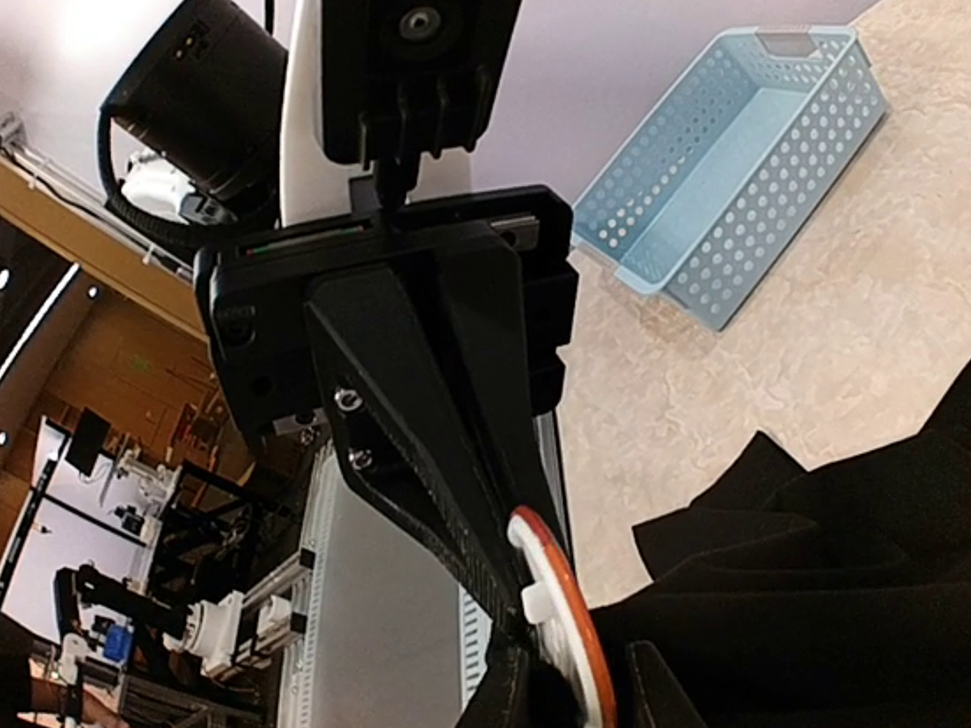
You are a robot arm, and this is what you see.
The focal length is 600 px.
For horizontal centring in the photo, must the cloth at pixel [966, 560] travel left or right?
left
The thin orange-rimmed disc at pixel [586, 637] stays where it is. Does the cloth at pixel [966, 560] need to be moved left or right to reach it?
left
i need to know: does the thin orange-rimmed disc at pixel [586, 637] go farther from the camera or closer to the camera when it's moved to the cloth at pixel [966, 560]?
farther
